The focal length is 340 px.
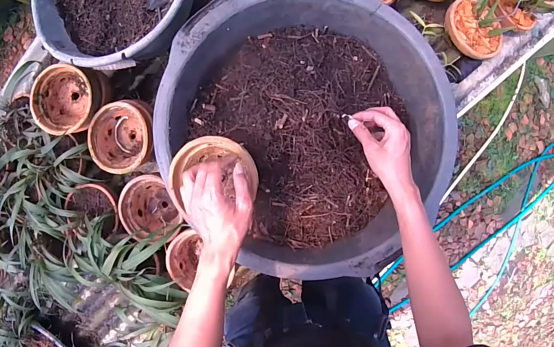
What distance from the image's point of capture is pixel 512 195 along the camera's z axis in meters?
1.325

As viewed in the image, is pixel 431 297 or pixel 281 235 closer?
pixel 431 297

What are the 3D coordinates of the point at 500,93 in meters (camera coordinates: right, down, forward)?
(1.035, -0.416, 1.284)

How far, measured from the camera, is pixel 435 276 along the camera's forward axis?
40.2 centimetres

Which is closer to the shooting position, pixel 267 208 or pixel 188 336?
pixel 188 336

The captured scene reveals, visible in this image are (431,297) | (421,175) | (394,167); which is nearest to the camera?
(431,297)

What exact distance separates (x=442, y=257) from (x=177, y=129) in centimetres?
48.9

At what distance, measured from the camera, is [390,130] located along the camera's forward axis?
1.543 feet

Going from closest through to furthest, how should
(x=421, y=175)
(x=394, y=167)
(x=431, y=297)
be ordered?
1. (x=431, y=297)
2. (x=394, y=167)
3. (x=421, y=175)

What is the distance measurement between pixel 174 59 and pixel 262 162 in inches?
9.51

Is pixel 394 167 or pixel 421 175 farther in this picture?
pixel 421 175

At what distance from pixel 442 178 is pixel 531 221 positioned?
50.45 inches

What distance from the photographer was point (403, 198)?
44.6cm

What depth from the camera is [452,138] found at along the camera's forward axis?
21.68 inches

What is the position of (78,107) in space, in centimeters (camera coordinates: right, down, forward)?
(-42.8, -16.3, 63.3)

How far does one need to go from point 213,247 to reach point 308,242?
244mm

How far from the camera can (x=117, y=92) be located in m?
0.758

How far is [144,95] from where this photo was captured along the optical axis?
0.766m

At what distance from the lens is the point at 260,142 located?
1.926 ft

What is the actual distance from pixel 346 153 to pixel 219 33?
1.032 ft

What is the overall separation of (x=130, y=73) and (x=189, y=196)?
0.467 metres

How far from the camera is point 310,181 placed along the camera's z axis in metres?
0.593

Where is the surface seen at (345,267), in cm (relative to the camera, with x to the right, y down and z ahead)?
(12.3, 16.5, 57.3)
